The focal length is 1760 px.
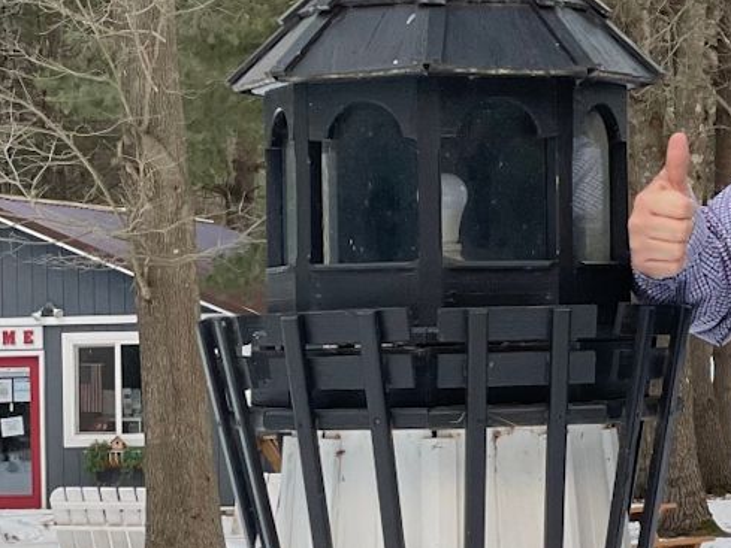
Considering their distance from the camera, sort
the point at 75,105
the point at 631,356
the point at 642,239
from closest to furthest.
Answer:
the point at 642,239
the point at 631,356
the point at 75,105

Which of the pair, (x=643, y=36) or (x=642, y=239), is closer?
(x=642, y=239)

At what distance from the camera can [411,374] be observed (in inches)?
143

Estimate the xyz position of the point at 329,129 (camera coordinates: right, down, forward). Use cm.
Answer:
(-8, -32, 388)

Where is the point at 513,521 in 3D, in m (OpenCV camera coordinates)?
(0.32, 0.53, 3.78)

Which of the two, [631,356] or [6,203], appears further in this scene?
[6,203]

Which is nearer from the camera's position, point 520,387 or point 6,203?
point 520,387

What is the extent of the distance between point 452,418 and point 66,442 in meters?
20.6

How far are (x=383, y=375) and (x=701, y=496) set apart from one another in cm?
1290

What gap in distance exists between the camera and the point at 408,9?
12.5ft

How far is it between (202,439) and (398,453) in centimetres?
1050

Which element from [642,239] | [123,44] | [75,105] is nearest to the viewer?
[642,239]

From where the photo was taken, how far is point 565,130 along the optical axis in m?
3.85

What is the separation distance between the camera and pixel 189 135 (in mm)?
17010

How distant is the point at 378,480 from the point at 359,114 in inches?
32.6

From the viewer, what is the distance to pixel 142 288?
1381 centimetres

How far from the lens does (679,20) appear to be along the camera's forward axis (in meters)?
15.0

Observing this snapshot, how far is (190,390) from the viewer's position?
1414cm

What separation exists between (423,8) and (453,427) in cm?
91

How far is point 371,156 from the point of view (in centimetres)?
388

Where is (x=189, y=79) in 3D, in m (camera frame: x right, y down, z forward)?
(-1.61, -1.78, 16.24)

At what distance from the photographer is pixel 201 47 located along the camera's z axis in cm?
1615

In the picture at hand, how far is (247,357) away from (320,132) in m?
0.53
